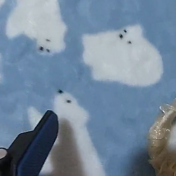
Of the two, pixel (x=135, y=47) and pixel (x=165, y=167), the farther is pixel (x=135, y=47).
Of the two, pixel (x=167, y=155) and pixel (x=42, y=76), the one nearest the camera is pixel (x=167, y=155).
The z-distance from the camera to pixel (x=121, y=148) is 0.128 metres.
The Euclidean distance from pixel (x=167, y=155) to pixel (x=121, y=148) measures 0.030 metres.
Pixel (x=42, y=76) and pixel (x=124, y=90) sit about 0.059 metres from each other.
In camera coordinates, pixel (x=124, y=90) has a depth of 0.140 metres.
